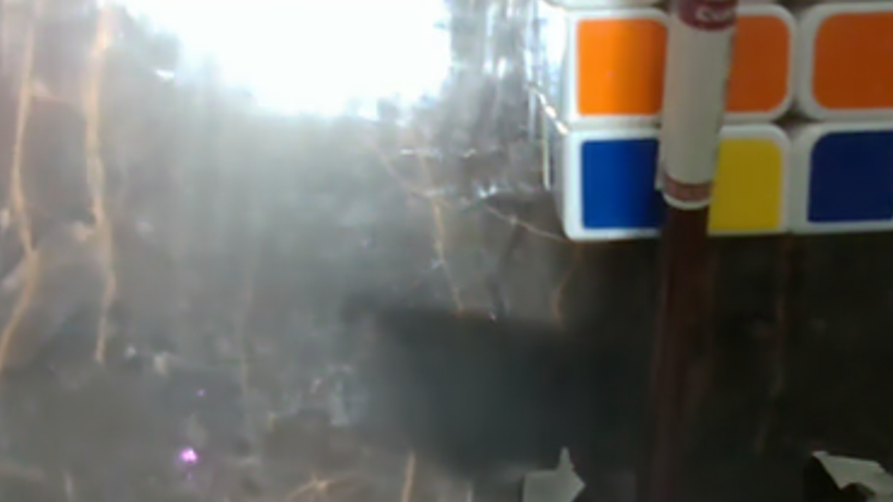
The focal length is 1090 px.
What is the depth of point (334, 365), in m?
0.239
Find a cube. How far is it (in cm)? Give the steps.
Pixel: (848, 155)
Endpoints: (848, 124), (848, 230)
Apparent size = 230 − 124 = 106 px
Real size ≈ 1.7 cm
Distance from the camera = focal length × real size ÷ apparent size = 1090 × 1.7 ÷ 106 = 17.5 cm
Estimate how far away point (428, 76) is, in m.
0.223
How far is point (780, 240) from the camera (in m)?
0.236
